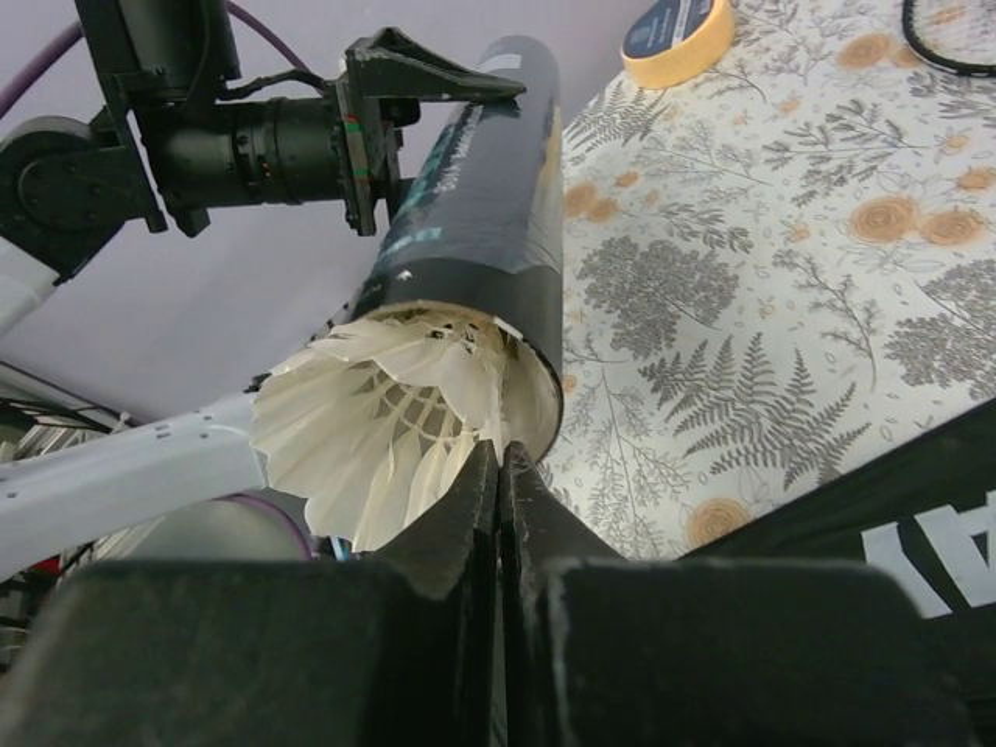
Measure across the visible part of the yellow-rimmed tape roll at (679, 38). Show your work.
True size ≈ 10.4 cm
Edge pixels: (624, 44), (730, 44)
Size in pixels = 730 - 624 = 106 px
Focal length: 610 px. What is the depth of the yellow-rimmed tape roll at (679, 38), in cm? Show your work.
Depth = focal length × true size / size in pixels = 610 × 10.4 / 106 = 59.8 cm
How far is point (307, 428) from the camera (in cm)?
15.6
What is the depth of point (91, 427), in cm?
68.7
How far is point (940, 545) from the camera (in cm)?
29.5
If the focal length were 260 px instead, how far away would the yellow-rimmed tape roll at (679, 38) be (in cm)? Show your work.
Depth = focal length × true size / size in pixels = 260 × 10.4 / 106 = 25.5 cm
